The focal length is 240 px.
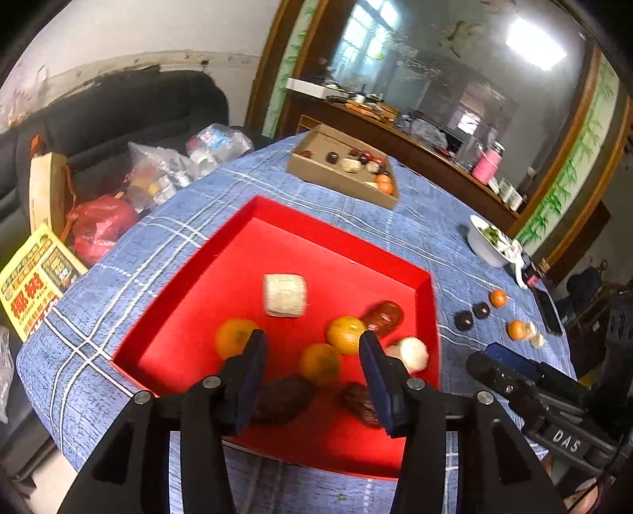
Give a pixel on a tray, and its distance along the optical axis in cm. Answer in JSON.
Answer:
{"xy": [222, 253], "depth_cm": 23.2}

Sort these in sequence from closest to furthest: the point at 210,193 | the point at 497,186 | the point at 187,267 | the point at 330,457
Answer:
the point at 330,457, the point at 187,267, the point at 210,193, the point at 497,186

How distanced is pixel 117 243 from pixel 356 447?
29.4 cm

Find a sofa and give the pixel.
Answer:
(119, 115)

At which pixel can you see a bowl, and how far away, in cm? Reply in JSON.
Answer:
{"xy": [485, 247], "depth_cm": 41.0}

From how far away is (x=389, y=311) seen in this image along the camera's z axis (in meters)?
0.216

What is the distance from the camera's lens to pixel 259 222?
283mm

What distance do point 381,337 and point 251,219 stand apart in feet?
0.641

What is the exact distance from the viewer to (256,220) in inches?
11.15

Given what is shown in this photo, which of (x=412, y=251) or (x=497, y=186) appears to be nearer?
(x=412, y=251)

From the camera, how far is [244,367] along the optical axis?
0.276 ft

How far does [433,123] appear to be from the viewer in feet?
2.768

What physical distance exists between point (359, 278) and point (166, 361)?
0.211m

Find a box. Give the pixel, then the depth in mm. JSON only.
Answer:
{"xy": [336, 182], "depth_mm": 381}

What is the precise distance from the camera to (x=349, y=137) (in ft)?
1.888

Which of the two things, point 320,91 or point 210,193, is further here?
point 320,91

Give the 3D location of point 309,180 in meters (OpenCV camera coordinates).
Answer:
(-0.006, -0.153, 0.386)

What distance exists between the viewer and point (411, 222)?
1.280ft

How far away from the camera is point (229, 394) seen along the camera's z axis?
0.070 m

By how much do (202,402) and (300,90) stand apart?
1163 mm

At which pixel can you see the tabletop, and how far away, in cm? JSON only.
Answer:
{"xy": [415, 233], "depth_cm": 39.1}

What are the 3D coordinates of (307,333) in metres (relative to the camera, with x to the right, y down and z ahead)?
(-0.004, 0.052, 0.204)
